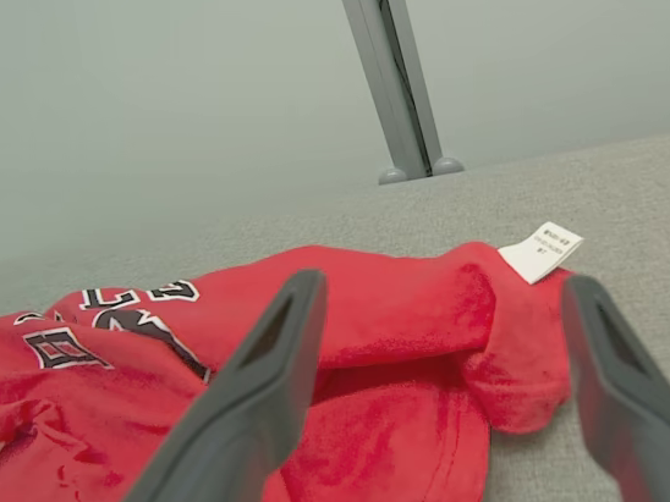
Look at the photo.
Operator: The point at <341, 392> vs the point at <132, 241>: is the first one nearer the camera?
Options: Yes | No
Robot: Yes
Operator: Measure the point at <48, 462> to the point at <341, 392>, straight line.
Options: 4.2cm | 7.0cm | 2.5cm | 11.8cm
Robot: 11.8cm
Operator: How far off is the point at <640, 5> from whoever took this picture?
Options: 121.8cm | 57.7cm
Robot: 57.7cm
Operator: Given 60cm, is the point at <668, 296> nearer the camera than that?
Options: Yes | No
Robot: Yes
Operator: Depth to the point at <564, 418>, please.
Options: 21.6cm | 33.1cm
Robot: 21.6cm
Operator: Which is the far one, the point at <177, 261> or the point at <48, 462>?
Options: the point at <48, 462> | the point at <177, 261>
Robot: the point at <177, 261>
